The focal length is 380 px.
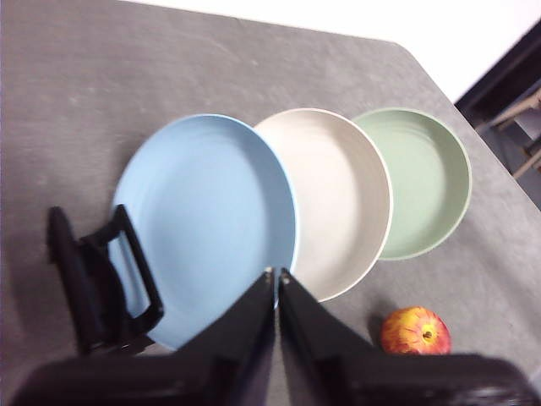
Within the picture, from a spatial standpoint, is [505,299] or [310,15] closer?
[505,299]

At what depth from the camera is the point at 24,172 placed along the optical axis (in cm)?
40.2

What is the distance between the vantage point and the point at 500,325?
588mm

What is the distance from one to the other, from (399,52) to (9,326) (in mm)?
1032

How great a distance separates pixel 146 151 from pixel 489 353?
0.53 meters

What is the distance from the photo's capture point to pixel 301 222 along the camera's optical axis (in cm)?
40.6

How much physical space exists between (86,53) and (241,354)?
1.904ft

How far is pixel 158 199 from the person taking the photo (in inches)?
14.77

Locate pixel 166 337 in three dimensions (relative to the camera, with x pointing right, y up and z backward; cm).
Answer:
(-9.4, -11.5, -33.1)

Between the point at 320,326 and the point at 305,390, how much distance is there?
0.01 meters

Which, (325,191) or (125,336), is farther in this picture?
(325,191)

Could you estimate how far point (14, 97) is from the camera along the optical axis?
44.9 cm

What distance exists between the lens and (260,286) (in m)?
0.11

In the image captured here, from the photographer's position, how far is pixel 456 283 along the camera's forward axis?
1.963 ft

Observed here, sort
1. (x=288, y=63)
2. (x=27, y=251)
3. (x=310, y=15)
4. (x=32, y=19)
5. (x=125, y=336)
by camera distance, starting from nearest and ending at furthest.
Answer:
(x=125, y=336), (x=27, y=251), (x=32, y=19), (x=288, y=63), (x=310, y=15)

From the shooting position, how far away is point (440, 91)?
996 millimetres

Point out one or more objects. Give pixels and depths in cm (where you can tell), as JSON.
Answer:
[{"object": "blue plate", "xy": [207, 222], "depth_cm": 35.0}, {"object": "plate rack", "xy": [94, 283]}]

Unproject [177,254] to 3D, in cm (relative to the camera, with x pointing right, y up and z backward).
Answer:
(-9.3, -4.7, -35.8)
